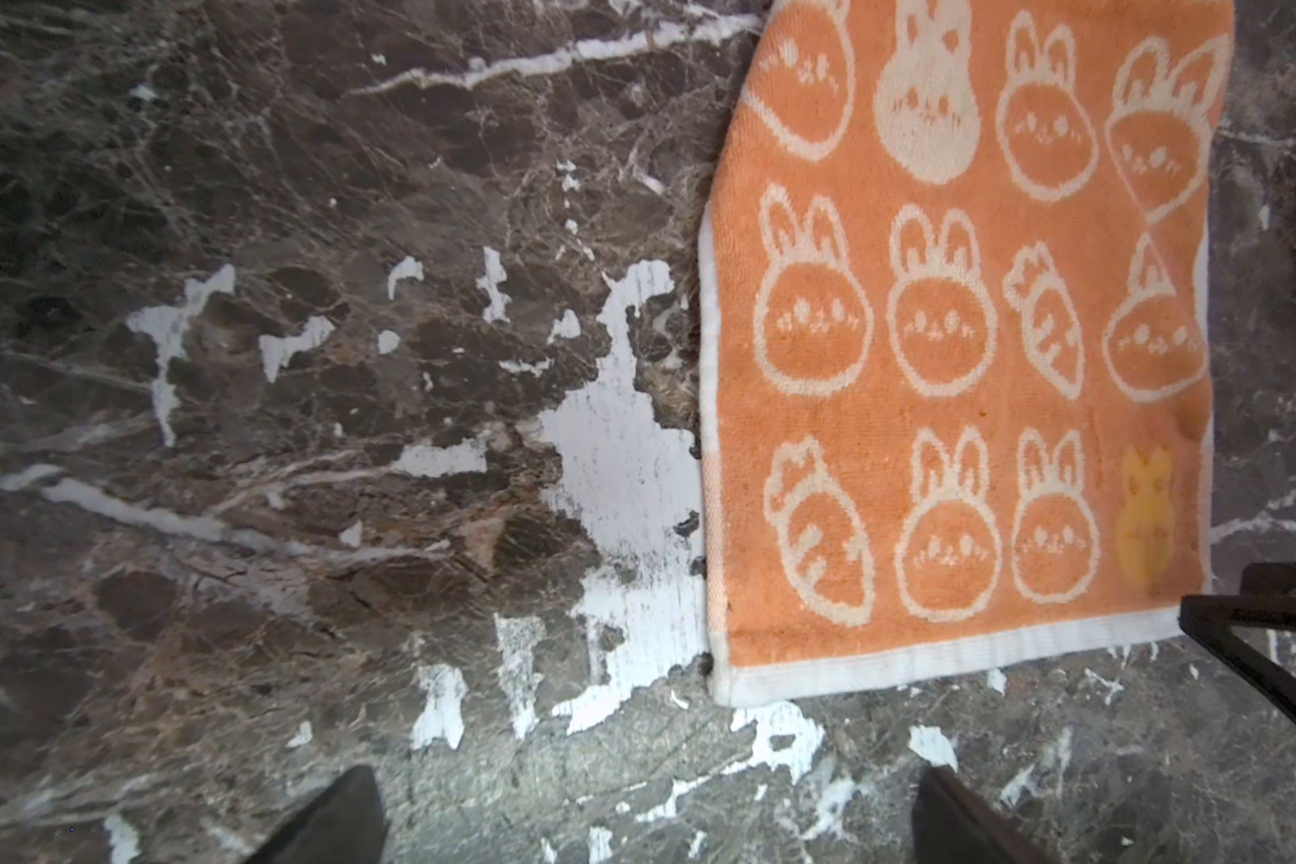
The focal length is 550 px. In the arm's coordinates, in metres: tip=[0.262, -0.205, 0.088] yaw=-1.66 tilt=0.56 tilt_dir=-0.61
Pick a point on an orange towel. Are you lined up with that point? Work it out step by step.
Orange towel: at (955, 355)
Where the gripper would land: (556, 664)
Offset right in the image: about 0.154 m
Offset up in the image: about 0.099 m
Image right, in the arm's axes = (cos(yaw), sin(yaw)) = (cos(-1.66), sin(-1.66)) = (-0.089, -0.996)
Image up, in the arm's axes = (-sin(yaw), cos(yaw)) = (0.996, -0.089)
Move = offset right * image right + offset up * image up = 0.154 * (-0.089, -0.996) + 0.099 * (0.996, -0.089) = (0.085, -0.162) m
New position = tip + move = (0.262, -0.205) + (0.085, -0.162) = (0.347, -0.367) m
Distance to move = sqrt(0.085^2 + (-0.162)^2) = 0.183 m
Lined up (within 0.02 m)? 0.183 >= 0.02, so no
